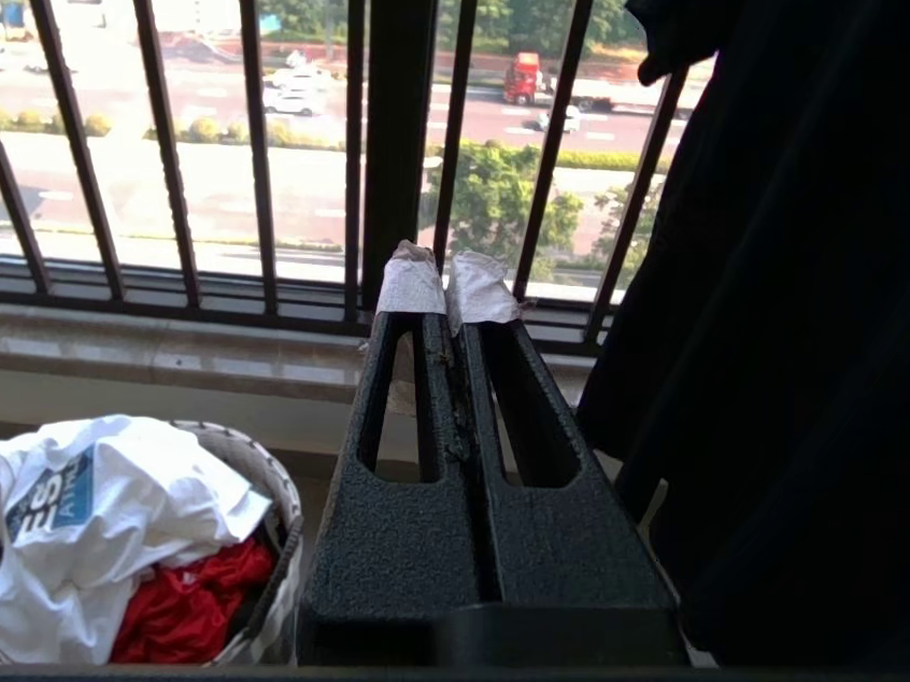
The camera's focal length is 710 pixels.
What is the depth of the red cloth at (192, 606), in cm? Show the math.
Real size ≈ 9.9 cm
Edges: (150, 579), (226, 629)
Size in the image = √((226 − 150)² + (629 − 579)²) = 91 px
Depth = focal length × real size ÷ size in the image = 710 × 9.9 ÷ 91 = 77.2 cm
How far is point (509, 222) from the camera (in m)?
1.030
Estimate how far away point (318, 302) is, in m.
1.151
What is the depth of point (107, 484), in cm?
78.3
